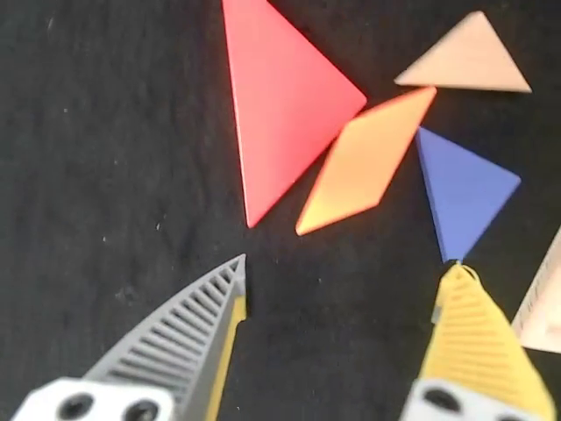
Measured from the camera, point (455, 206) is 16 cm away.
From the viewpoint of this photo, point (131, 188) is 16 cm away.
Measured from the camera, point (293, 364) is 20 cm away.
